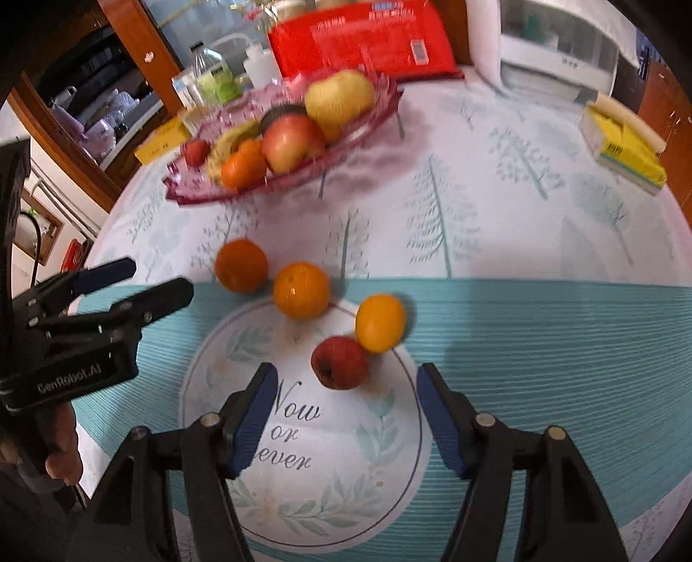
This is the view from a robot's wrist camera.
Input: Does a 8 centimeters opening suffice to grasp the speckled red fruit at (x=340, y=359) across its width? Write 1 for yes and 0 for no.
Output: 1
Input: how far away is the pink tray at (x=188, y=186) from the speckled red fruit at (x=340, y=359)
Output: 24.2 centimeters or so.
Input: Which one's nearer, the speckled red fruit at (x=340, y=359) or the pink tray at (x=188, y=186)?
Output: The speckled red fruit is closest.
